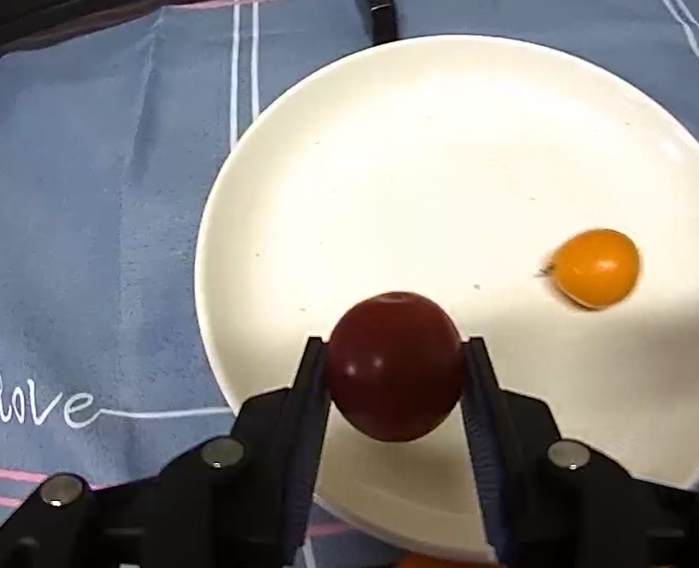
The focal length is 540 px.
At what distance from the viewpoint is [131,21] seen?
332 mm

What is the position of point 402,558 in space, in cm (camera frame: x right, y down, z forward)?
(1.7, 10.1, 18.0)

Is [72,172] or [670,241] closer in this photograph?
[670,241]

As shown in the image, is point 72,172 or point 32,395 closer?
point 32,395

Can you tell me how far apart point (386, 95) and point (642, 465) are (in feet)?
0.71

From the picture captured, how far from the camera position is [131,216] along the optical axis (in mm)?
262

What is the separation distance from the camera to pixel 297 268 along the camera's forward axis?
0.24m

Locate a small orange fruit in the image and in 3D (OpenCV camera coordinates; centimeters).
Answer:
(596,268), at (10.2, -0.5, 20.9)

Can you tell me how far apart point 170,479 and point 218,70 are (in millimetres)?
288

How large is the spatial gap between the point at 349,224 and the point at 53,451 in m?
0.18

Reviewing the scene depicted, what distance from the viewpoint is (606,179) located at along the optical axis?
0.25 meters

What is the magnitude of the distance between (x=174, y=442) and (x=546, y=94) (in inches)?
9.99

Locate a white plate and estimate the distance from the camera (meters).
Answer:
[393,146], 0.268 meters

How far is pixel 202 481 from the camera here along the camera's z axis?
7.7 cm

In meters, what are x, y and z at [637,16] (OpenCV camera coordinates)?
(0.198, -0.180, 0.301)

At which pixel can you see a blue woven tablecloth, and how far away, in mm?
(39, 201), 271 mm

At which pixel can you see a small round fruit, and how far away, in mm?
(394, 366), 107 mm

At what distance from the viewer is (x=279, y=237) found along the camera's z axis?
0.24m

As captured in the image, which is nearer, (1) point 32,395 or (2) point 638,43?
(1) point 32,395

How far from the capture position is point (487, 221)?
0.824ft

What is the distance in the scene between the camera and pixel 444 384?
110 mm
